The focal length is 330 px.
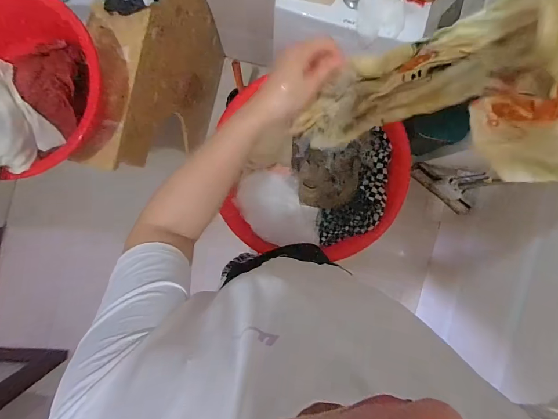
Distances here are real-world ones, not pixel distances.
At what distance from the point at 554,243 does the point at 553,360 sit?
0.32 metres

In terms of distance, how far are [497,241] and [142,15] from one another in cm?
135.1

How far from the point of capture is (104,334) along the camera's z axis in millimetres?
266

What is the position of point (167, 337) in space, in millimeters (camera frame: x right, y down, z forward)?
(-91, 104, 270)

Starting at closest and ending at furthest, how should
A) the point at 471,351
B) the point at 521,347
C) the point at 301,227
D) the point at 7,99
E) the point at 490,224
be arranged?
1. the point at 7,99
2. the point at 301,227
3. the point at 521,347
4. the point at 471,351
5. the point at 490,224

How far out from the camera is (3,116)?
525 millimetres

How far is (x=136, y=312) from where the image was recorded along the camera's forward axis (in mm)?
288

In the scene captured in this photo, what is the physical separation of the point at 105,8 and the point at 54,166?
332mm

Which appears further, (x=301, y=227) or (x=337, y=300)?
(x=301, y=227)

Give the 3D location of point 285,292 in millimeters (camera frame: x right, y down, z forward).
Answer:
(7, 89, 355)

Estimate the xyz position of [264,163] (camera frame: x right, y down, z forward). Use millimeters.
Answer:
(-39, -127, 915)

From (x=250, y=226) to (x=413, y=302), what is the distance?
3.171ft

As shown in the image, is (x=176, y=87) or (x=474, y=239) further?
(x=474, y=239)

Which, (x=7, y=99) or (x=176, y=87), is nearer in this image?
(x=7, y=99)

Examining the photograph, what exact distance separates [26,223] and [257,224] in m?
0.51

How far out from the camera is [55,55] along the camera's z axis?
571 millimetres

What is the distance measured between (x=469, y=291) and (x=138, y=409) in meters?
1.46

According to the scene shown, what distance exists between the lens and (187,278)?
378 mm

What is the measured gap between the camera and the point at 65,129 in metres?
0.60

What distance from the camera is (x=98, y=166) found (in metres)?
0.64

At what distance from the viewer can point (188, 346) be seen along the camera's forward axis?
270mm

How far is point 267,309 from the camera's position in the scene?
0.33m

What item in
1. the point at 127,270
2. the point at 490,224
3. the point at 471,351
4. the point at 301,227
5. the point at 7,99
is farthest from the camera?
the point at 490,224
